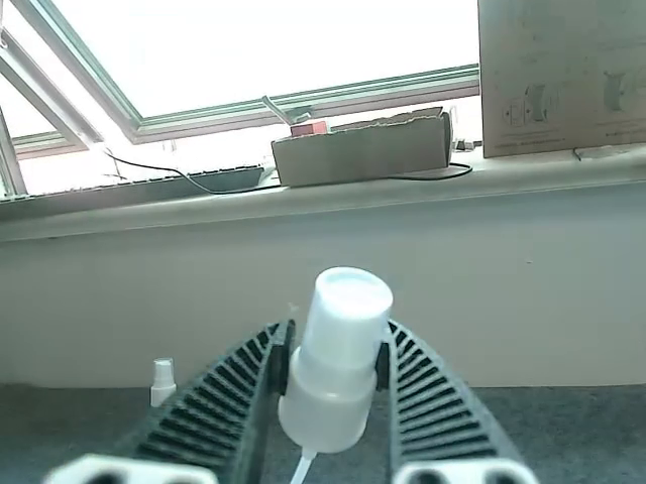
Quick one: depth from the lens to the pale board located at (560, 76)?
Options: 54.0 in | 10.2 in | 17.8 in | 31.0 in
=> 17.8 in
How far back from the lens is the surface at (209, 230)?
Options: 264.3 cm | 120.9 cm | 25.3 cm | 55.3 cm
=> 55.3 cm
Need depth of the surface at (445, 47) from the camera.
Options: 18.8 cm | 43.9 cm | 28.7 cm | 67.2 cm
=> 67.2 cm
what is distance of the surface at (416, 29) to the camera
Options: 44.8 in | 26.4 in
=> 26.4 in
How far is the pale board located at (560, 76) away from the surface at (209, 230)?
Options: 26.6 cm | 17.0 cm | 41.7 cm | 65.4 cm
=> 41.7 cm
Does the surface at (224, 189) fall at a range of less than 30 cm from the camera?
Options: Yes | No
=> No
